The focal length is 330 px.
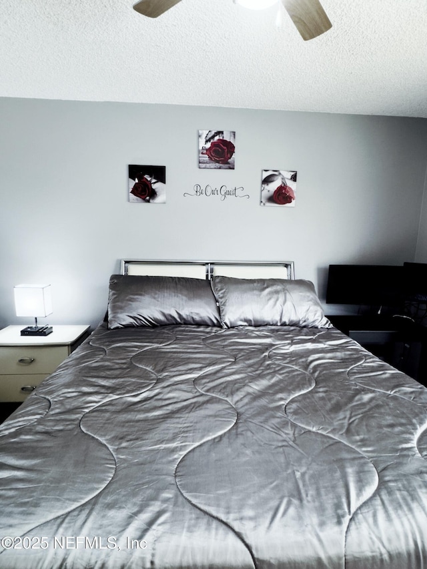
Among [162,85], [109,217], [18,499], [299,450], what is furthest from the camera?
[109,217]

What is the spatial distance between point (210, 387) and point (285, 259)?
5.71 ft

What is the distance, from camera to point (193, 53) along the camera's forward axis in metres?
1.86

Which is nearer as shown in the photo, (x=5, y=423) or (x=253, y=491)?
(x=253, y=491)

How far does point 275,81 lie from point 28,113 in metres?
1.87

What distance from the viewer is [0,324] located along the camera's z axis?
8.98ft

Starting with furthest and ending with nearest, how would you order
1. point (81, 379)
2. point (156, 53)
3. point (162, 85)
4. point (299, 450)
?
point (162, 85), point (156, 53), point (81, 379), point (299, 450)

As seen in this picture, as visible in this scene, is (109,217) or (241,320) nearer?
(241,320)

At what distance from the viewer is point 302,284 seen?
95.5 inches

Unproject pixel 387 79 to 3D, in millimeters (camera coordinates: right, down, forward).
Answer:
(1119, -1318, 2113)

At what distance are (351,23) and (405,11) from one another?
8.8 inches

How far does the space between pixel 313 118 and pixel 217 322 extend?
1874 millimetres

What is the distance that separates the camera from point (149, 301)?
2.23 m

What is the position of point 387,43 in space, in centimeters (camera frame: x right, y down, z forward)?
(91, -126, 172)

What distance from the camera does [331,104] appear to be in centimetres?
255

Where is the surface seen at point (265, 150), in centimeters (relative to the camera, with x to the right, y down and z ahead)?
(43, -111, 272)

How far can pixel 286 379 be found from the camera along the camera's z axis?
1.48 meters

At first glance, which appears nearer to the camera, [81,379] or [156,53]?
[81,379]

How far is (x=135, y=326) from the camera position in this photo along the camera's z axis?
86.2 inches

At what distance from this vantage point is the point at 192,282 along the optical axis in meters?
2.41

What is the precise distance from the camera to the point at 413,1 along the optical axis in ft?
4.65

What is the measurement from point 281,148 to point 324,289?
126 centimetres

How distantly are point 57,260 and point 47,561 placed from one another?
7.63ft
